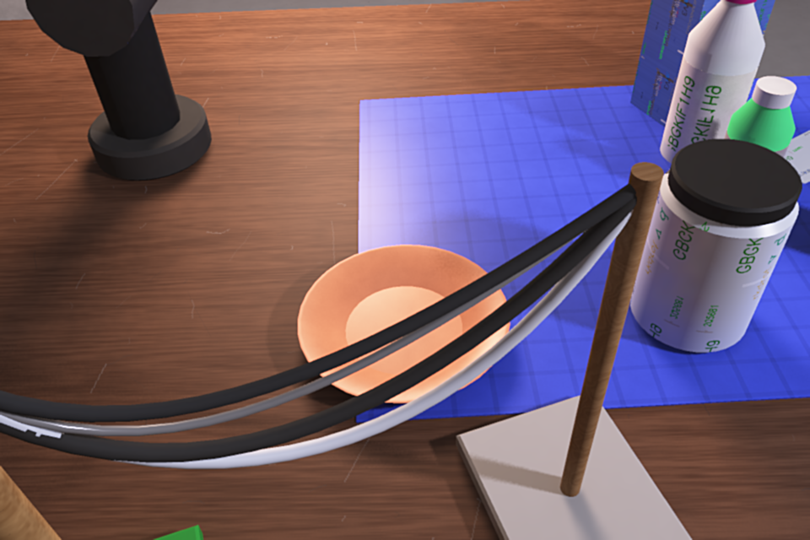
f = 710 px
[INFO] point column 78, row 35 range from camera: 618 mm.
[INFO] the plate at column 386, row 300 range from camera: 576 mm.
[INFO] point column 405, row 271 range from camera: 592 mm.
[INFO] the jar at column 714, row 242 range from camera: 454 mm.
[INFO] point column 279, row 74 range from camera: 867 mm.
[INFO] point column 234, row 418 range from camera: 283 mm.
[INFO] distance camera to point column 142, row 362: 546 mm.
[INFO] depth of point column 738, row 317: 501 mm.
